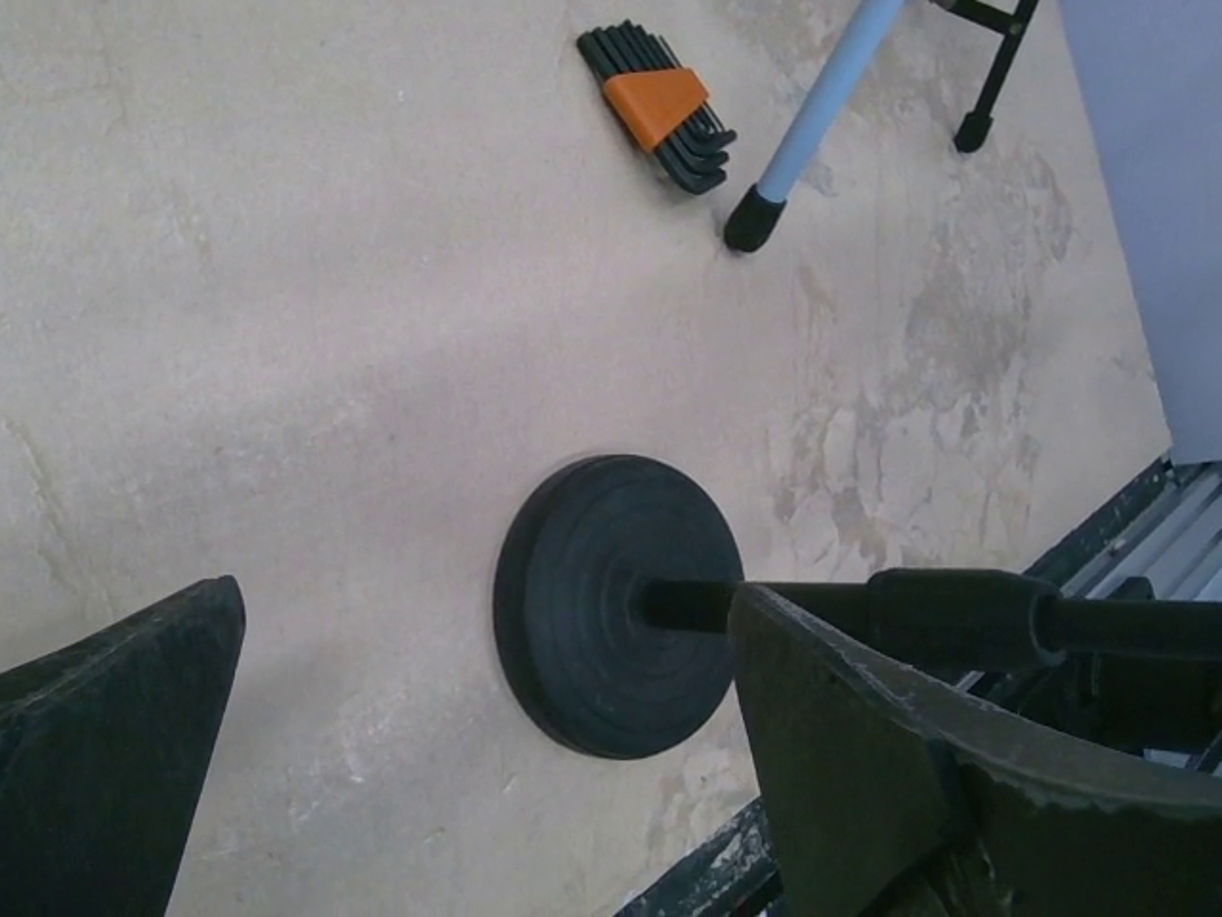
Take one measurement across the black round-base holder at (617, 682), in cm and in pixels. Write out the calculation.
Physical size ≈ 10.5 cm
Edge pixels: (599, 755), (631, 457)
Size in the image = √((631 - 599)² + (755 - 457)²) = 300 px
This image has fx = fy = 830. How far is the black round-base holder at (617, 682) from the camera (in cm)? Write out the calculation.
Depth = focal length × physical size / size in the image = 830 × 10.5 / 300 = 29.1 cm
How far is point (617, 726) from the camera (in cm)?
28.3
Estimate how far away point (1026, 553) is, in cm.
48.2
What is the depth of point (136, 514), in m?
0.22
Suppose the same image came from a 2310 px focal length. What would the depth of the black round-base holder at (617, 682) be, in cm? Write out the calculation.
Depth = focal length × physical size / size in the image = 2310 × 10.5 / 300 = 80.8 cm
